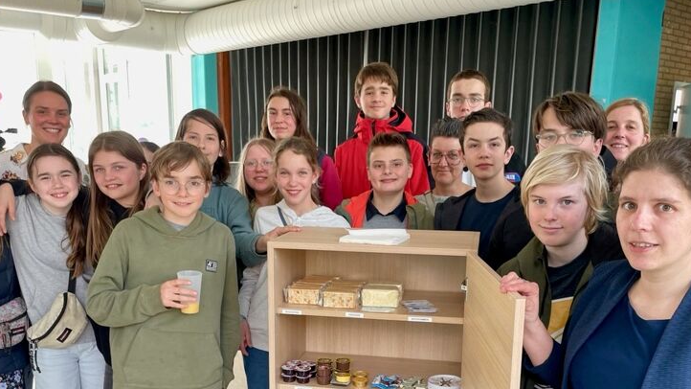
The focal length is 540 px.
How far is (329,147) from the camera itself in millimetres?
7449

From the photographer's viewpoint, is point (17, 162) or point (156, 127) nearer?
point (17, 162)

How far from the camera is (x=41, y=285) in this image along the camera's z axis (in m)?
2.06

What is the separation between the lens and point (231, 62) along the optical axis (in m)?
8.69

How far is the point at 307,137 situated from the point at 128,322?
141 cm

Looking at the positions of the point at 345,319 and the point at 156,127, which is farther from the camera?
the point at 156,127

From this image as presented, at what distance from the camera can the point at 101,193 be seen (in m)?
2.18

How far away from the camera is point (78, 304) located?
1.98 meters

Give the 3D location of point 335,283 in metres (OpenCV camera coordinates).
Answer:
(-0.04, 0.34, 2.03)

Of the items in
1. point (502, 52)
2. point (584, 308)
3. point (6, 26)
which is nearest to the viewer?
point (584, 308)

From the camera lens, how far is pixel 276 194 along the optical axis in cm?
255

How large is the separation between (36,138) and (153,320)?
1.48m

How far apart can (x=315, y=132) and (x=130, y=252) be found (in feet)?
19.3

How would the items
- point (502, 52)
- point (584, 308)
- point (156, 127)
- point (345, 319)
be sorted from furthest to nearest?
point (156, 127) > point (502, 52) > point (345, 319) > point (584, 308)

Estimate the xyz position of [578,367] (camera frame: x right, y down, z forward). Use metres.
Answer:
(0.54, 0.40, 1.23)

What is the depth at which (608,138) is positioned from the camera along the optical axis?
2.68 metres

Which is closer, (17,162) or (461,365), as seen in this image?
(461,365)

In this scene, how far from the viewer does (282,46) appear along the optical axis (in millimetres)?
7875

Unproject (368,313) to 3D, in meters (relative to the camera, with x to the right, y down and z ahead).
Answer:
(0.08, 0.41, 1.85)

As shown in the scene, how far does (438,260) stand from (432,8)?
11.8 feet

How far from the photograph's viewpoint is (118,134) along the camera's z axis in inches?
87.5

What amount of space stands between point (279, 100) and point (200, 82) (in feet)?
21.3

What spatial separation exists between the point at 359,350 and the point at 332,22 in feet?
14.9
